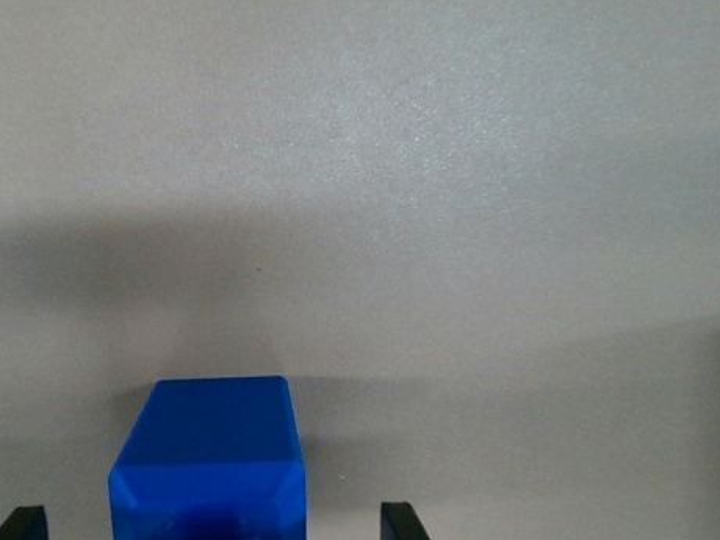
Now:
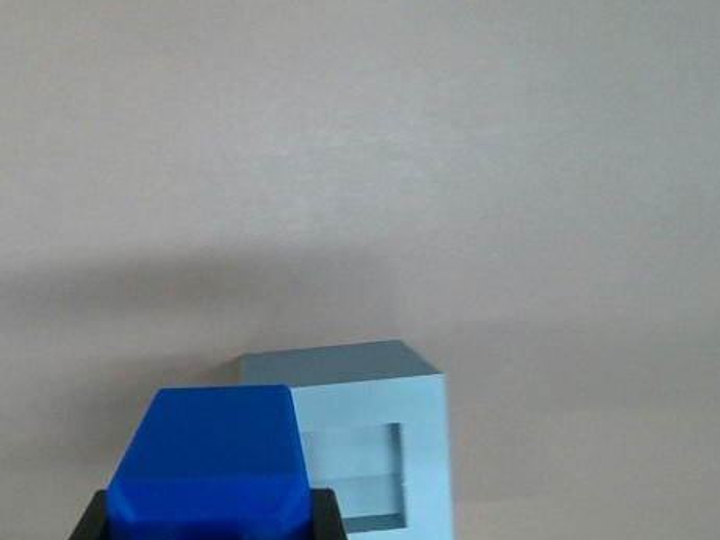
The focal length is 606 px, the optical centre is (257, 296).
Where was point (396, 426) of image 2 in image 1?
out of view
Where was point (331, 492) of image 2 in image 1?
on the gripper
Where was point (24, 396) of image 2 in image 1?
[413, 375]
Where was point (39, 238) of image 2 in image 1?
[466, 102]
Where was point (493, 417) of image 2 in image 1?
out of view
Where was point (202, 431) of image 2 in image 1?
moved
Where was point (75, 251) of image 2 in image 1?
[526, 125]
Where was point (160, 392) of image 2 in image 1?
moved
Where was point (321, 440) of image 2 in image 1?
out of view
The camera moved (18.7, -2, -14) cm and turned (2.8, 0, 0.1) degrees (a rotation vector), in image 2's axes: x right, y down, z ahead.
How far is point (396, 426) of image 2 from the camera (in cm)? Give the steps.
Same point in image 1: out of view, so can't triangulate
Depth ≈ 27.0 cm
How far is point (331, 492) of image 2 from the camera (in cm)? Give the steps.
Same point in image 1: it moves with the camera, so can't triangulate
Depth ≈ 14.1 cm
